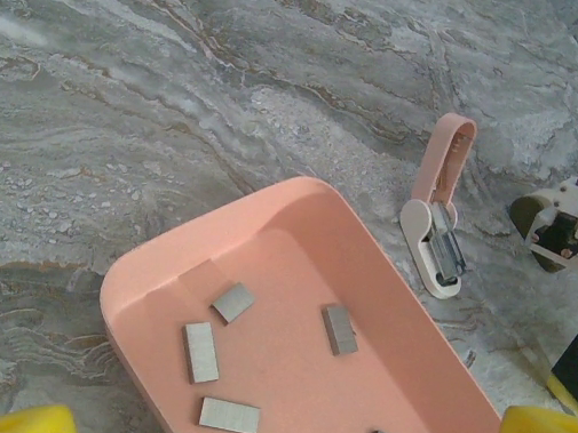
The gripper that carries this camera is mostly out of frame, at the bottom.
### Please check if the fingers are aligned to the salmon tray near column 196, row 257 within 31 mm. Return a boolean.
False

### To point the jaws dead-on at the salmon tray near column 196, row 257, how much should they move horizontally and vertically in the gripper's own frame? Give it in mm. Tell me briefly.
Move the gripper 45 mm left and 23 mm down.

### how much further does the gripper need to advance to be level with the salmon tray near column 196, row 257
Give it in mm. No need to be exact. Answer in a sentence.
Only counting the approach direction, the salmon tray near column 196, row 257 is forward of the fingertip plane by 135 mm.

